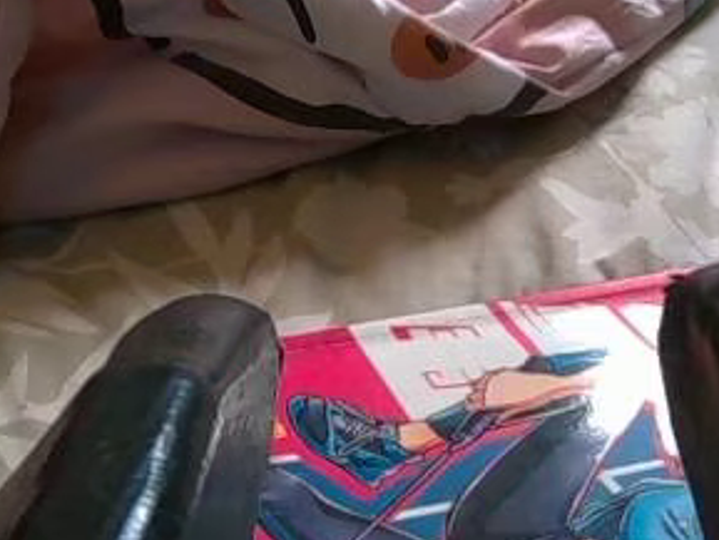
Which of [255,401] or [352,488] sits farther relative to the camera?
[352,488]

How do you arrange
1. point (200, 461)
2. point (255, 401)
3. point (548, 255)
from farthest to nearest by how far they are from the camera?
point (548, 255), point (255, 401), point (200, 461)

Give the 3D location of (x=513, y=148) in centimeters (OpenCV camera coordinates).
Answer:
(5.7, -4.5, 36.9)

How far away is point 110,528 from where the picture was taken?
0.200 ft

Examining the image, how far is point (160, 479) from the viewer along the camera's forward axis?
0.064 metres

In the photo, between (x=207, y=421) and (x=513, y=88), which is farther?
(x=513, y=88)

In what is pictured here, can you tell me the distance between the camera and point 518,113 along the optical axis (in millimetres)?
359

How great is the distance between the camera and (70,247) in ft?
1.197

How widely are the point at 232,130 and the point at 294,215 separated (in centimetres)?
3.9

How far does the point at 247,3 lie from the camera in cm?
34.2

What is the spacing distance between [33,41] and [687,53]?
0.245 m

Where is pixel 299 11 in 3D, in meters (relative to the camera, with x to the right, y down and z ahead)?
(-0.020, -0.086, 0.340)

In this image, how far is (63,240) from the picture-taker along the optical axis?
36.8 centimetres

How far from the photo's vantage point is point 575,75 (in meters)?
0.362

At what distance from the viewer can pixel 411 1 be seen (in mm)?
390

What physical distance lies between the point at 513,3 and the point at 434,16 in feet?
0.109

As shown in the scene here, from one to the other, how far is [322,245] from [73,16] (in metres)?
0.114

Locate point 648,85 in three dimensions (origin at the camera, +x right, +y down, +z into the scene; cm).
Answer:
(11.2, -7.2, 38.4)

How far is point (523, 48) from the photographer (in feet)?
1.178

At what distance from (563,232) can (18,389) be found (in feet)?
0.602

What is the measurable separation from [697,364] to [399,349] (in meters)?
0.211

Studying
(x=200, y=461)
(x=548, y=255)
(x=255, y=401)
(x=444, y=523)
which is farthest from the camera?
(x=548, y=255)

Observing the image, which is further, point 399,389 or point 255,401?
point 399,389
